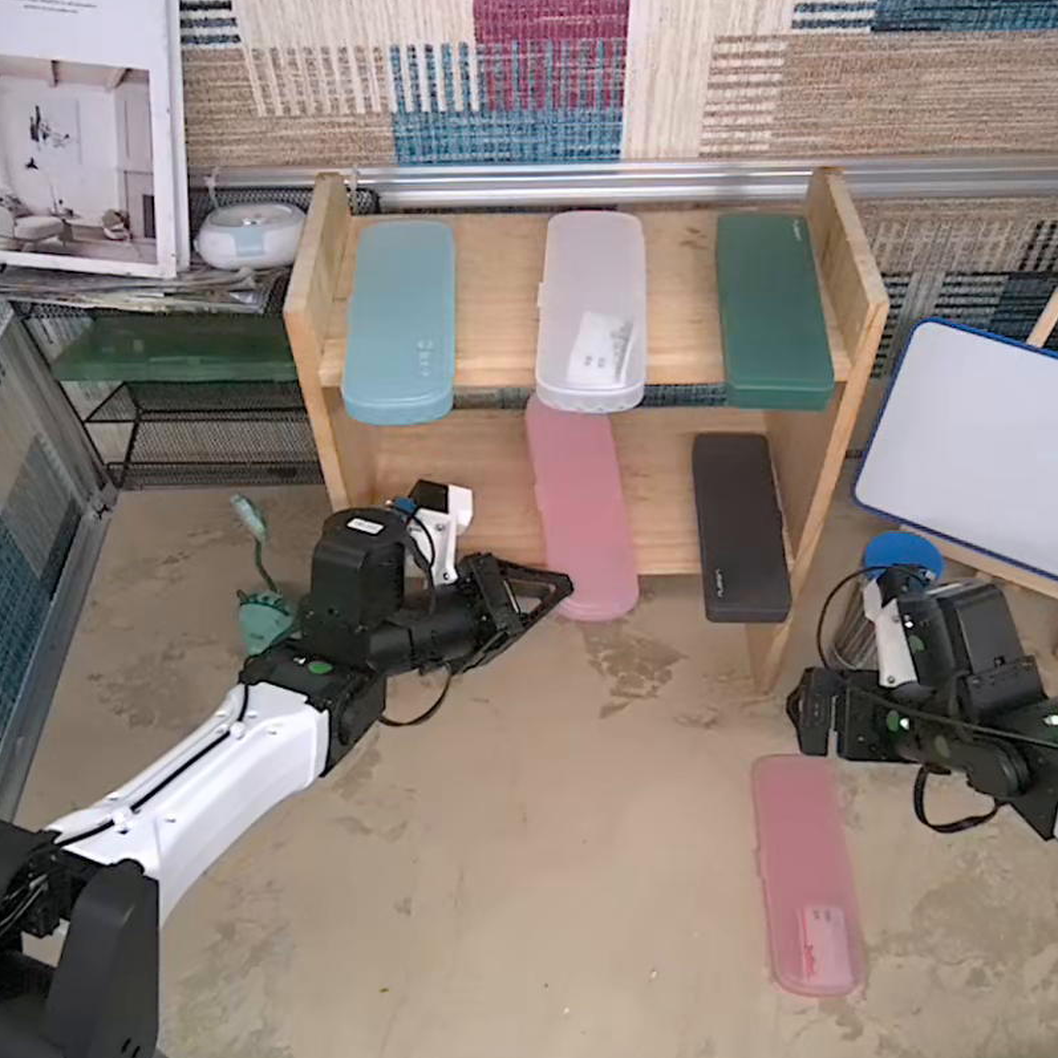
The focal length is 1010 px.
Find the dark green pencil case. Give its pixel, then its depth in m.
(775, 353), 0.699 m
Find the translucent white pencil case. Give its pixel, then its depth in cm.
(590, 323), 70.4 cm
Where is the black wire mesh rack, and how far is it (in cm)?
(150, 430), 120.7 cm
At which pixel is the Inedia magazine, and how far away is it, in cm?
(64, 52), 78.2 cm
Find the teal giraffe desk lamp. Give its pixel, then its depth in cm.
(250, 518), 87.4 cm
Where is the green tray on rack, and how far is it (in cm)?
(117, 348), 100.4 cm
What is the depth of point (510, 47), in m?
0.876
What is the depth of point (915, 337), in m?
0.995
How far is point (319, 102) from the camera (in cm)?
91.3
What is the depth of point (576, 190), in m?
1.142
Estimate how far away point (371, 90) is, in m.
0.903
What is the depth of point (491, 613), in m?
0.732
